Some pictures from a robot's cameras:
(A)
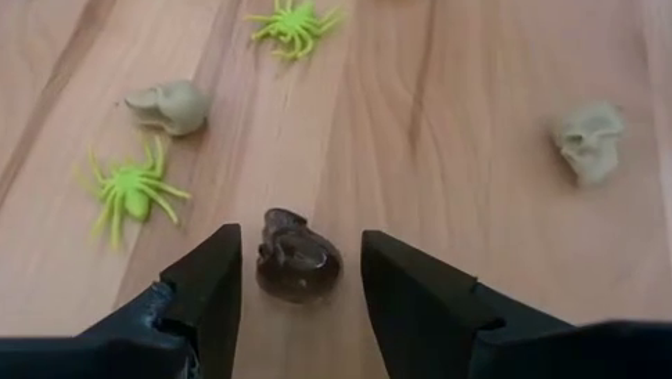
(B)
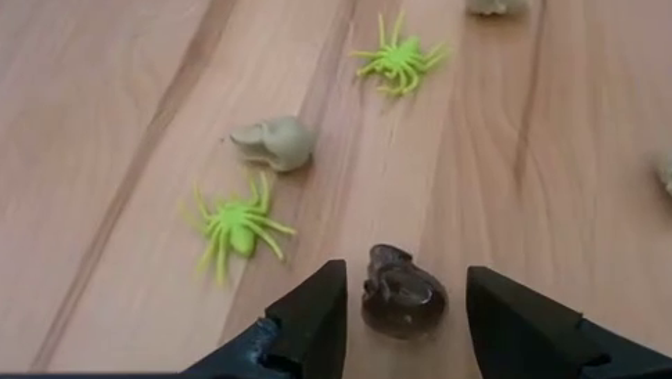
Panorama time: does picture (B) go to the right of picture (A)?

no

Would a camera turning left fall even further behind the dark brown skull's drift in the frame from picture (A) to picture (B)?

yes

